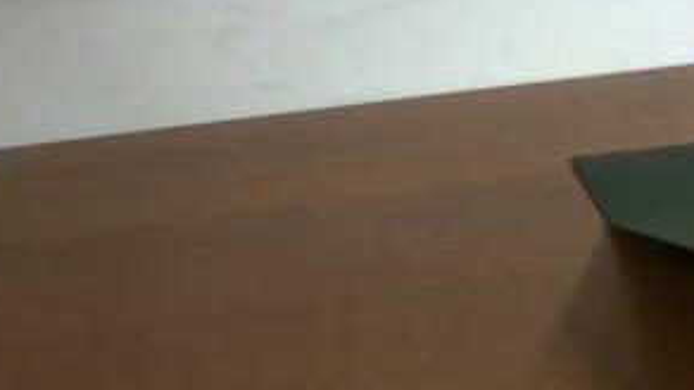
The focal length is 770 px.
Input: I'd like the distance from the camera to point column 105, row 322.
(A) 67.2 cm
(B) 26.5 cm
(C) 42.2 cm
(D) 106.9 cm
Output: C
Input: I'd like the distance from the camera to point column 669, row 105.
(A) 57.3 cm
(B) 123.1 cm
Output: A
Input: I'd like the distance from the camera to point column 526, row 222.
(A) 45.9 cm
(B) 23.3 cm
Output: A
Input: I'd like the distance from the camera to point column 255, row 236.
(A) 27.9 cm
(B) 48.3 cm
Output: B
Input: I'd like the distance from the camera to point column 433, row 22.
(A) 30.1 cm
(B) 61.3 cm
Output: B
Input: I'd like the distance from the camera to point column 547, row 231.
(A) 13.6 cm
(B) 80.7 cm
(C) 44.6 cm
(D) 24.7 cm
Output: C
